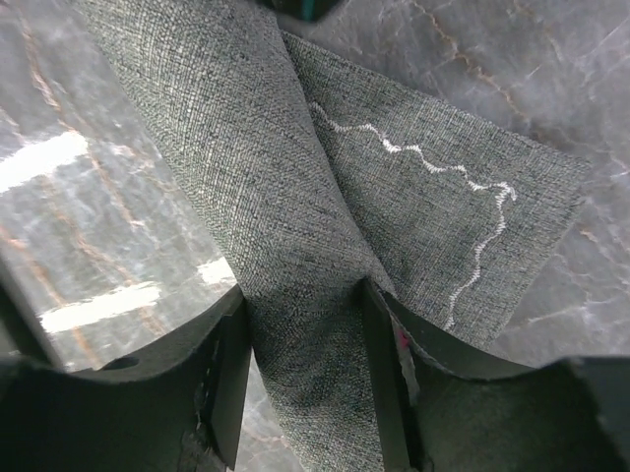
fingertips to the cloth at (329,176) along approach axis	0.02 m
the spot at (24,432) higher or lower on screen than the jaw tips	lower
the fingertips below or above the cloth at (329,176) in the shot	below
